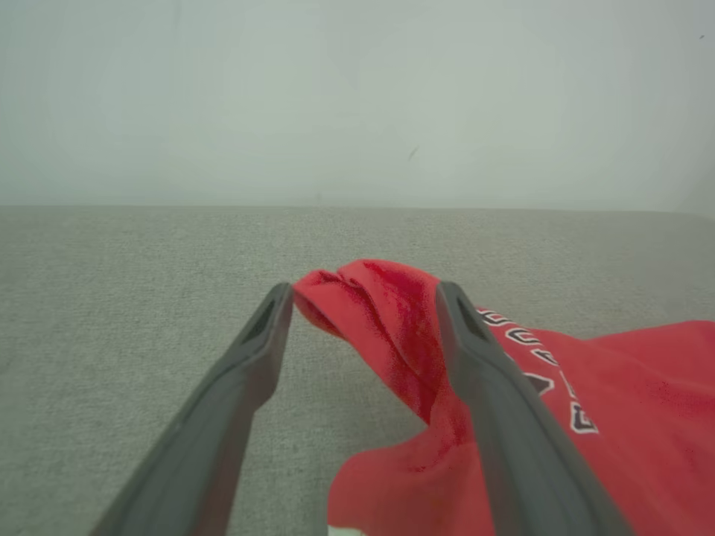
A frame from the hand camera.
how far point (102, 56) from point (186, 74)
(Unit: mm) Approx. 78 mm.
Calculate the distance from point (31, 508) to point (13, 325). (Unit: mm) Approx. 106 mm.
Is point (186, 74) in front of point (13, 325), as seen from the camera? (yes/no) No.
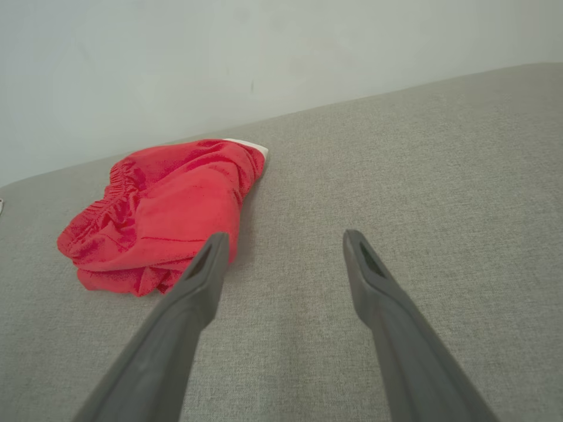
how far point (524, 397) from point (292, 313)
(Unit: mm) Approx. 132 mm.
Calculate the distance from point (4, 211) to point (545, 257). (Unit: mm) Approx. 643 mm.
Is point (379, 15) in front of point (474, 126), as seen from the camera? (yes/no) No.
